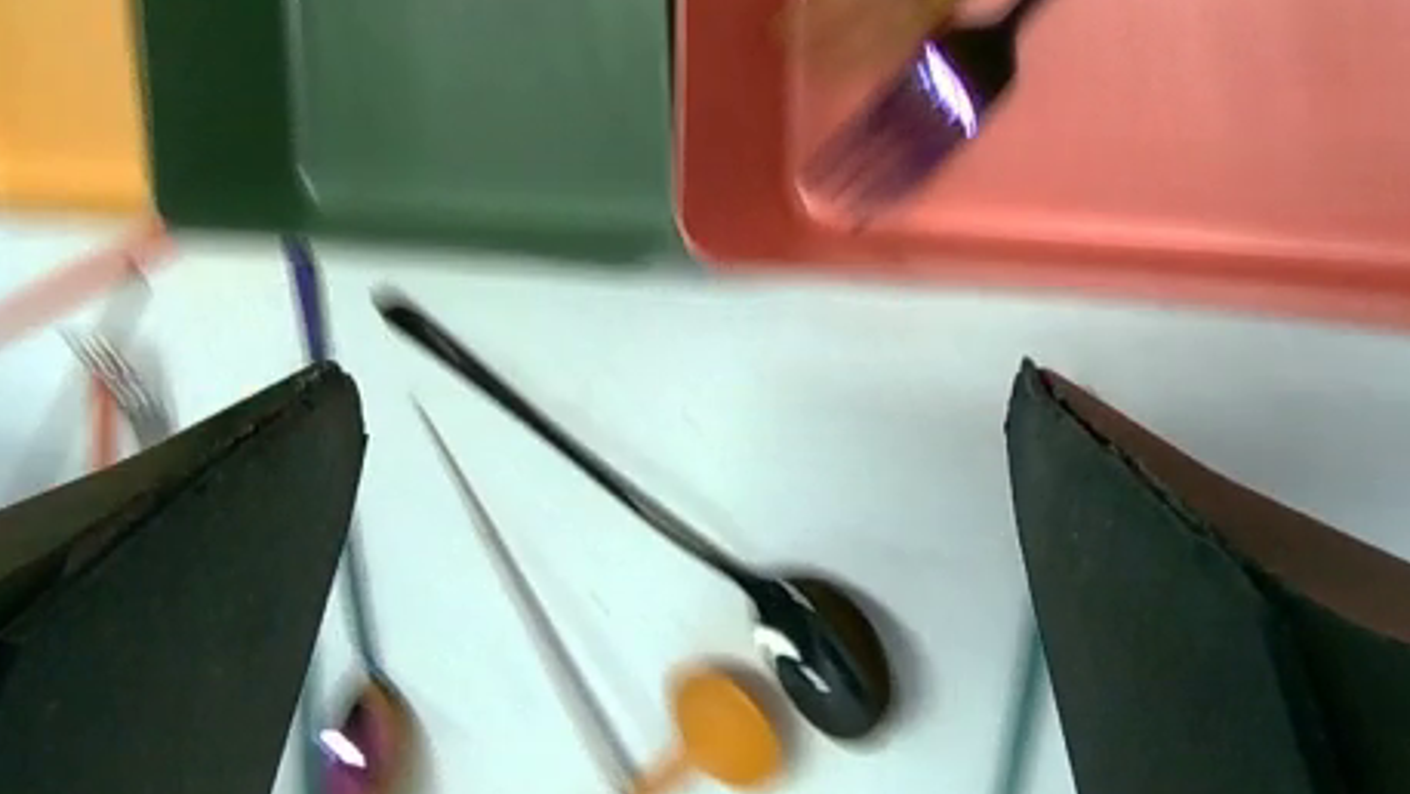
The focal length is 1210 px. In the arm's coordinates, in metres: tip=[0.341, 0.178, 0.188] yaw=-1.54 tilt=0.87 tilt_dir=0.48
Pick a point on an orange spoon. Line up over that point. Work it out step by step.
Orange spoon: at (728, 743)
Going straight down, the gripper lands at: (1015, 252)
Error right in the picture ≈ -0.082 m
Error up in the picture ≈ -0.154 m
Picture right, in the arm's axes = (cos(yaw), sin(yaw)) = (cos(-1.54), sin(-1.54)) = (0.031, -1.000)
Picture up, in the arm's axes = (-sin(yaw), cos(yaw)) = (1.000, 0.031)
Move = error right · picture right + error up · picture up = -0.082 · (0.031, -1.000) + (-0.154) · (1.000, 0.031) = (-0.157, 0.077) m
New position = tip + move = (0.341, 0.178) + (-0.157, 0.077) = (0.184, 0.255) m
Distance to move = √((-0.157)² + 0.077²) = 0.175 m
Already lined up (within 0.02 m)? 0.175 ≥ 0.02, so no
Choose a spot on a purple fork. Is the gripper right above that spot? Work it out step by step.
Purple fork: at (949, 90)
Going straight down, the gripper lands at: (1015, 252)
Error right in the picture ≈ -0.020 m
Error up in the picture ≈ 0.039 m
Picture right, in the arm's axes = (cos(yaw), sin(yaw)) = (cos(-1.54), sin(-1.54)) = (0.031, -1.000)
Picture up, in the arm's axes = (-sin(yaw), cos(yaw)) = (1.000, 0.031)
Move = error right · picture right + error up · picture up = -0.020 · (0.031, -1.000) + 0.039 · (1.000, 0.031) = (0.038, 0.021) m
New position = tip + move = (0.341, 0.178) + (0.038, 0.021) = (0.379, 0.199) m
Distance to move = √(0.038² + 0.021²) = 0.043 m
Lined up (within 0.02 m)? 0.043 ≥ 0.02, so no
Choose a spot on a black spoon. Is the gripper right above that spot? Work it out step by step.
Black spoon: at (817, 638)
Going straight down, the gripper lands at: (1015, 252)
Error right in the picture ≈ -0.051 m
Error up in the picture ≈ -0.110 m
Picture right, in the arm's axes = (cos(yaw), sin(yaw)) = (cos(-1.54), sin(-1.54)) = (0.031, -1.000)
Picture up, in the arm's axes = (-sin(yaw), cos(yaw)) = (1.000, 0.031)
Move = error right · picture right + error up · picture up = -0.051 · (0.031, -1.000) + (-0.110) · (1.000, 0.031) = (-0.112, 0.048) m
New position = tip + move = (0.341, 0.178) + (-0.112, 0.048) = (0.229, 0.226) m
Distance to move = √((-0.112)² + 0.048²) = 0.122 m
Lined up (within 0.02 m)? 0.122 ≥ 0.02, so no
